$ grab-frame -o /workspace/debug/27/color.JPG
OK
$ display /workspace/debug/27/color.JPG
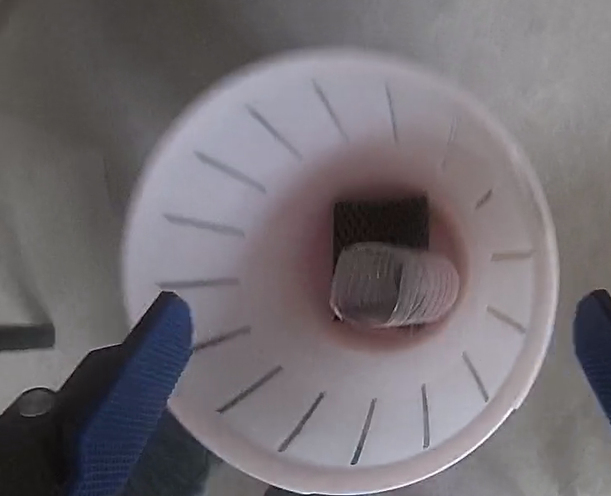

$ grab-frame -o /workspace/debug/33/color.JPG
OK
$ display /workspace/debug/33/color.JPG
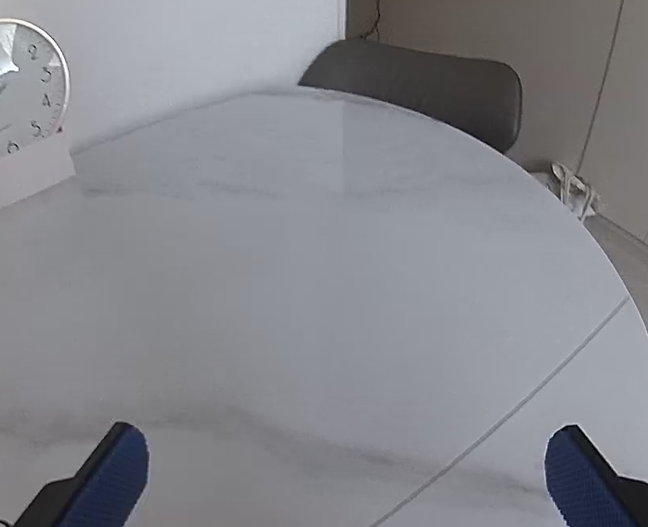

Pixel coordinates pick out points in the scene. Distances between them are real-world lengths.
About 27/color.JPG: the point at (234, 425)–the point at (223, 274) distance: 128 mm.
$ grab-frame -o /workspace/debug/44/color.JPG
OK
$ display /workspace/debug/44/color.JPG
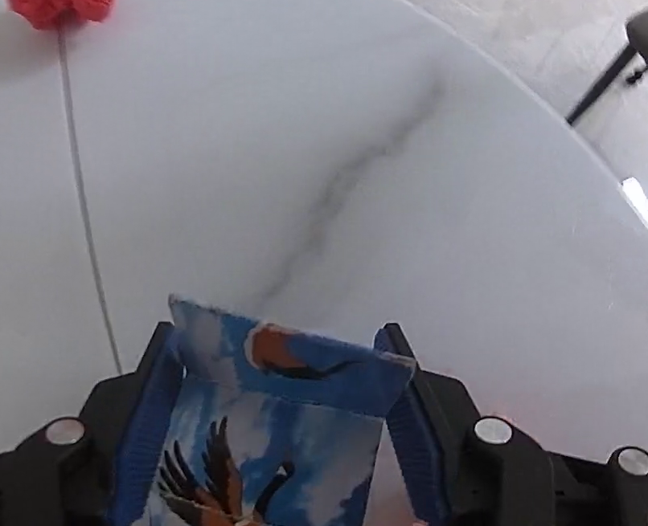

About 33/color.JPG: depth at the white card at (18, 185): 685 mm.
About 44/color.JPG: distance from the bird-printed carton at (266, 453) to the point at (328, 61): 162 mm.
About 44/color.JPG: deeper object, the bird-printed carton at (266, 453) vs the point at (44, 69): The point at (44, 69).
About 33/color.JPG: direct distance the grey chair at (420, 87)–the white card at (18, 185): 763 mm.
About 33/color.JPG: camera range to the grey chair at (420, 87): 942 mm.
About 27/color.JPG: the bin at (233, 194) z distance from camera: 382 mm.
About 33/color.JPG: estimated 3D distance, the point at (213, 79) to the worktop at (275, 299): 590 mm.
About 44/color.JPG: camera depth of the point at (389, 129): 193 mm.
